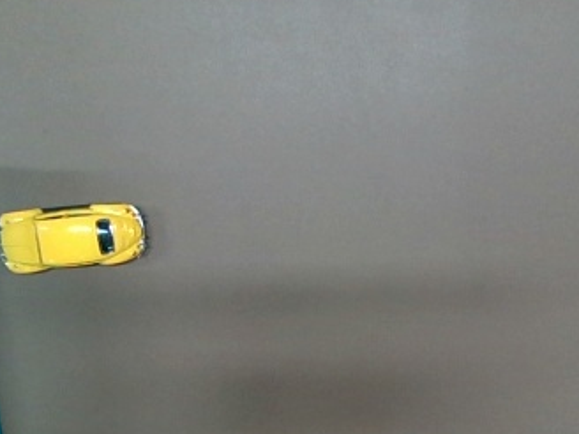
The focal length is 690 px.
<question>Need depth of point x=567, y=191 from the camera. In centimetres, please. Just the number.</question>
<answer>51.4</answer>
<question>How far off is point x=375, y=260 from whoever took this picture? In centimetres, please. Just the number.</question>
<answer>53.0</answer>
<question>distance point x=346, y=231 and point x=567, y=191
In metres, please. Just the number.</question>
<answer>0.173</answer>
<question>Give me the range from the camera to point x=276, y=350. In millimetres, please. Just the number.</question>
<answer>544</answer>
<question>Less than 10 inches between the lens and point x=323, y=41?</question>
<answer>No</answer>
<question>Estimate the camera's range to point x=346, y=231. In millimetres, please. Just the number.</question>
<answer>529</answer>
